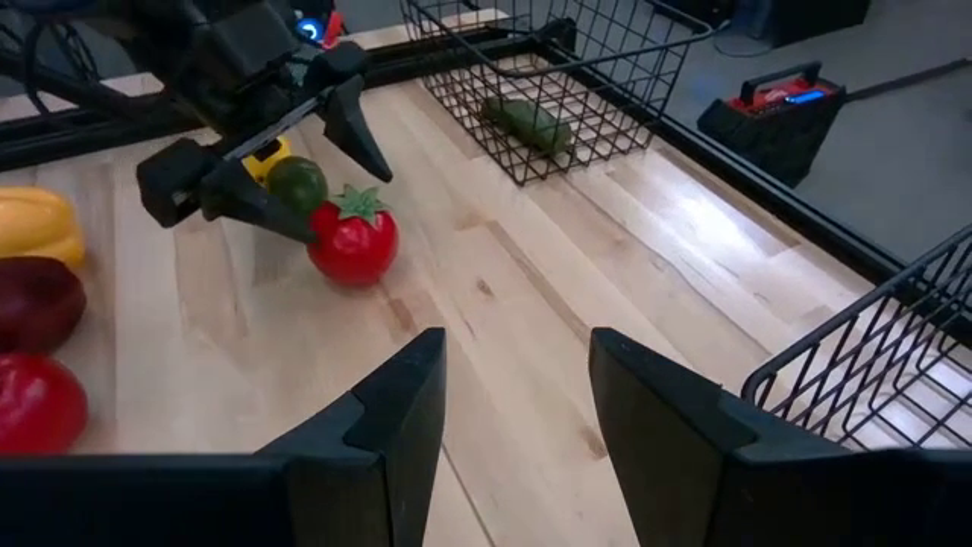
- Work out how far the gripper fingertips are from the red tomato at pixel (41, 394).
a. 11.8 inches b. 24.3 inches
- a.
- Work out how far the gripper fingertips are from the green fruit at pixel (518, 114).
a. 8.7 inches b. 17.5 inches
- b.
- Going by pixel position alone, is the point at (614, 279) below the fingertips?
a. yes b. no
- b.
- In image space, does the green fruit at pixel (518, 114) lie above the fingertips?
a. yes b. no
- a.
